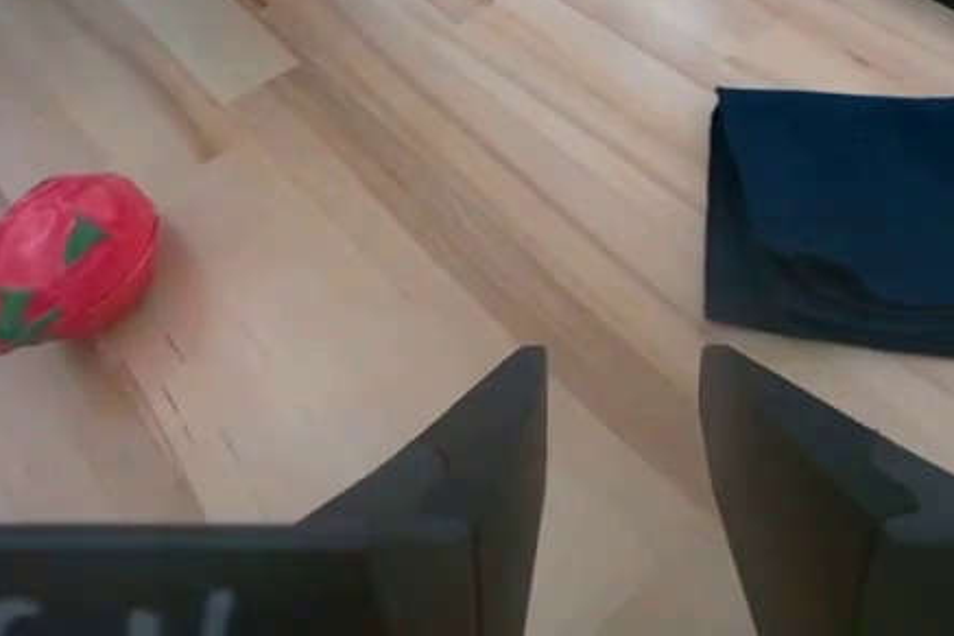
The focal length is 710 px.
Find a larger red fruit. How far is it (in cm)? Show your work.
Pixel: (64, 252)
Edge pixels: (65, 177), (70, 338)
Span in pixels = sqrt((70 - 65)**2 + (338 - 177)**2) = 161 px
Real span ~ 5.6 cm
Depth = focal length * real span / span in pixels = 710 * 5.6 / 161 = 24.7 cm
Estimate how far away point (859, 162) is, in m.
0.279
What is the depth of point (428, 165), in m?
0.301
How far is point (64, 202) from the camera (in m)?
0.235
